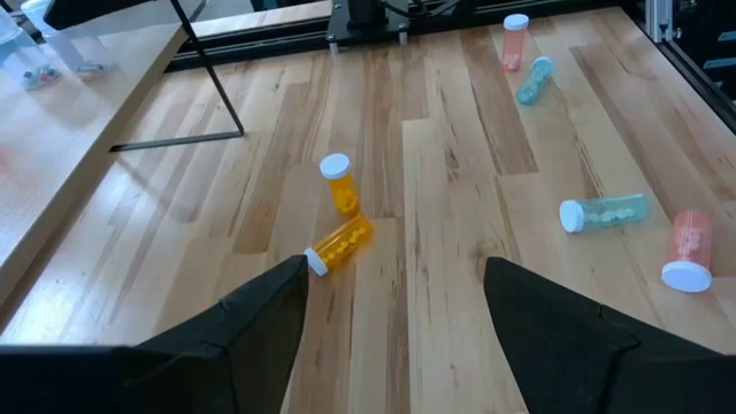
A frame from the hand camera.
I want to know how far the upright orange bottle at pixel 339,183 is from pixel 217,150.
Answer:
0.226 metres
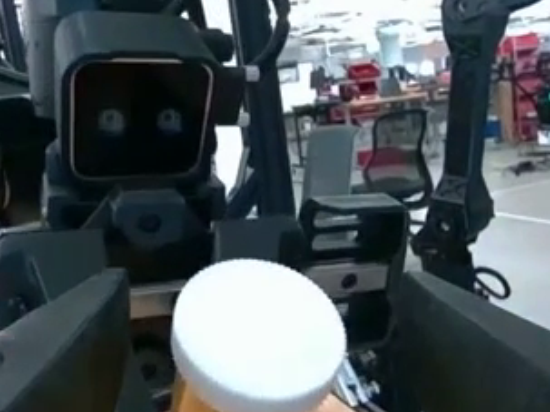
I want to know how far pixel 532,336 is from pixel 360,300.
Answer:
0.119 metres
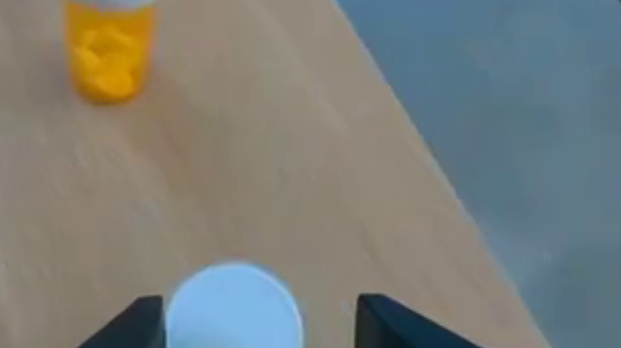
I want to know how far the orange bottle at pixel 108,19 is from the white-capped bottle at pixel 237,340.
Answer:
0.079 metres
